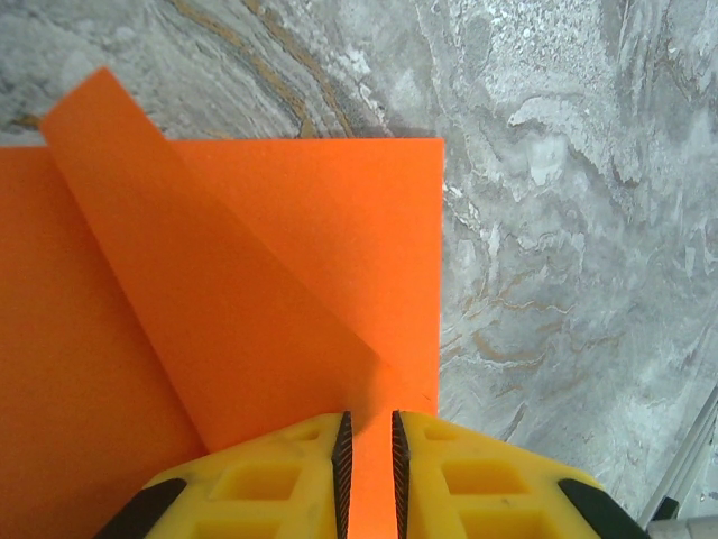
nearest to cam (the table at [561, 226]|the paper at [257, 292])	the paper
the spot at pixel [312, 122] distance from lens	8 cm
Euclidean the paper at [257, 292]–the table at [561, 226]	12 cm
